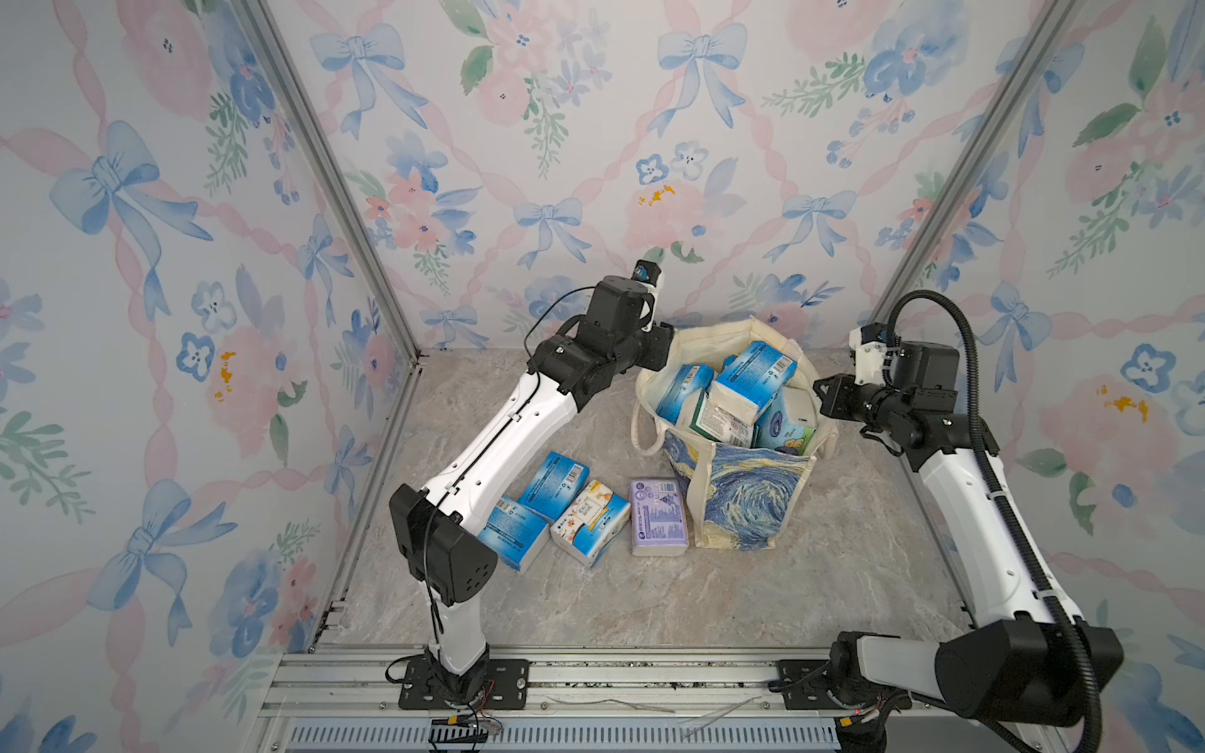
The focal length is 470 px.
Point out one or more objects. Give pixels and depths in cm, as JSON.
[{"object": "purple tissue pack", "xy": [657, 499], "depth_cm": 91.1}]
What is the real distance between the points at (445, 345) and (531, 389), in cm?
84.4
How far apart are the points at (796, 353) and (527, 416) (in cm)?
53.3
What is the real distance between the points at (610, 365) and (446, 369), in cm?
77.1
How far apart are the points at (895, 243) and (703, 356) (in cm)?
52.2
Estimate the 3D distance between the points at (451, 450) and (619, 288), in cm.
66.6
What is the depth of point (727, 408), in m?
0.828
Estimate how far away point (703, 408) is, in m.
0.826
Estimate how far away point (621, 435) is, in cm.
107.0
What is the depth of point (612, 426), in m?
1.090
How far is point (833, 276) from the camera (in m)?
1.099
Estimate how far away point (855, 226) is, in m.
1.003
